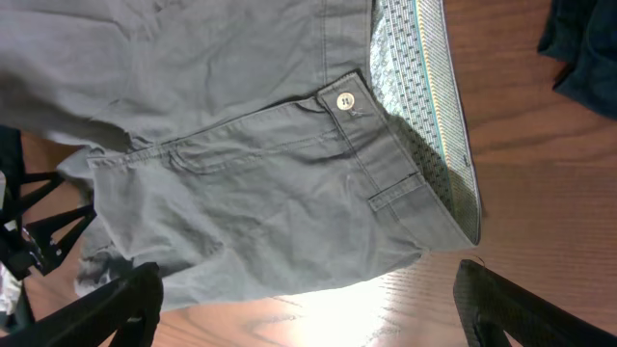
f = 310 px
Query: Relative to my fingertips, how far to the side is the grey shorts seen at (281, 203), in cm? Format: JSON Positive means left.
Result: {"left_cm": 2.5}
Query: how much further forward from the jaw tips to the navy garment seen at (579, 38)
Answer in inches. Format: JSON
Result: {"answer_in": 6.1}
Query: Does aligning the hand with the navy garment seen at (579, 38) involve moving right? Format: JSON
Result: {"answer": true}
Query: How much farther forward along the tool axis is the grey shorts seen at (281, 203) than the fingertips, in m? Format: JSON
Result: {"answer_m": 0.205}
